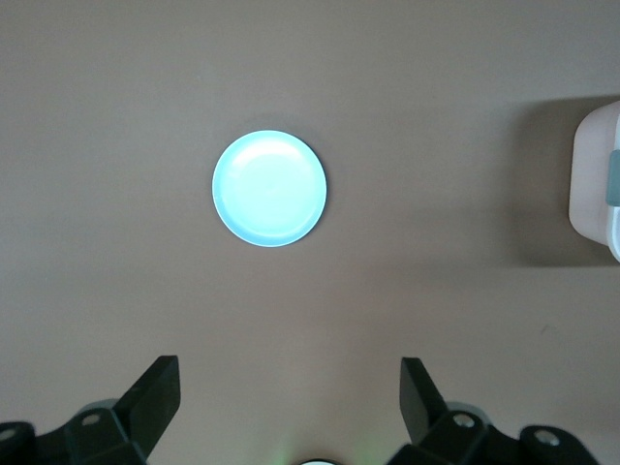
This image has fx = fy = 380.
How far from the camera would you say the white container at <591, 165> is, in cm? Just the number.
50.2
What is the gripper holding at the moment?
The gripper isn't holding anything.
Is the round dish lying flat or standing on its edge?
The round dish is lying flat on the surface.
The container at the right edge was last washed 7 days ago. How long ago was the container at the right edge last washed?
7 days ago
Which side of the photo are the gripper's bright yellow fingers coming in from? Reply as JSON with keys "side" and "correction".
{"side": "bottom", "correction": "The gripper's fingers are black, not bright yellow."}
At what distance from the camera does the light blue plate at <269, 189> appear, in cm? Just the number.
61.5
Looking at this photo, what's the depth of the spot at pixel <434, 250>, in cm? Just the number.
61.3
